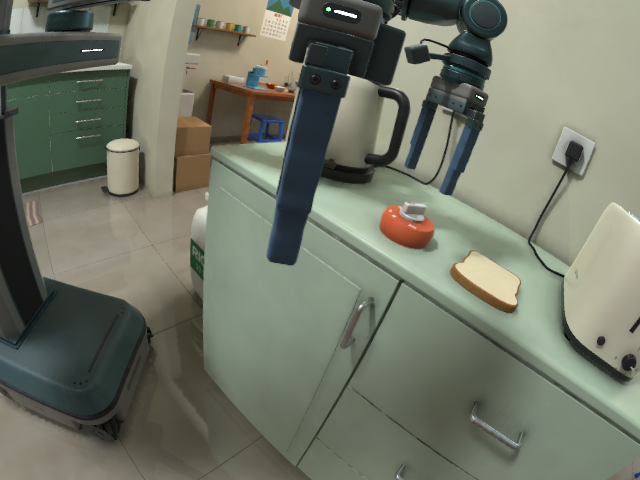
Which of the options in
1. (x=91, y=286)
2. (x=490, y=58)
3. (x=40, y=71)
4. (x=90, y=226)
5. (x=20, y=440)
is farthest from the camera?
(x=90, y=226)

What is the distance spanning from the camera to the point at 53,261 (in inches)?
49.91

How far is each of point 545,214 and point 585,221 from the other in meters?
0.104

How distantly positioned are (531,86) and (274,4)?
135.96 inches

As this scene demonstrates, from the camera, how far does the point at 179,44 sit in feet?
5.193

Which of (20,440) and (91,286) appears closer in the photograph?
(20,440)

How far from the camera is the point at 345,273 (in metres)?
0.477

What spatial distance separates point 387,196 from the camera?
0.621 m

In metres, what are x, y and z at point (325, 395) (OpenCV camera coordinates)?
(0.011, 0.314, 0.590)

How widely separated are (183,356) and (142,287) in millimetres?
455

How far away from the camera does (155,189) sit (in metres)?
2.026

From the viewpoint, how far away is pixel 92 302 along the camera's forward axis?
88.2 centimetres

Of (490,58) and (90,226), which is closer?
(490,58)

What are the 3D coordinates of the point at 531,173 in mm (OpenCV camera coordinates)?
(492, -155, 615)

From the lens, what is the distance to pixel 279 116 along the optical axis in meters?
3.960

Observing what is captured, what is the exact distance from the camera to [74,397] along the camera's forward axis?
0.611 metres

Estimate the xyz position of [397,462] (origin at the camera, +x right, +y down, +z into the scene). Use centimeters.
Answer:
(15.2, 43.7, 50.6)

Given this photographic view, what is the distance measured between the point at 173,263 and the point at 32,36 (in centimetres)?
136.4

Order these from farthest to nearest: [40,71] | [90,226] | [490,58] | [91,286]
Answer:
[90,226]
[91,286]
[40,71]
[490,58]

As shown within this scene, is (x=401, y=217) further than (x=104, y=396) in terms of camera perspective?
No

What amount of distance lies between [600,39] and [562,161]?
1.036ft

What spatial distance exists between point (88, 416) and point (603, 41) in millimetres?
1597

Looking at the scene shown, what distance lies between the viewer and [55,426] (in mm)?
667
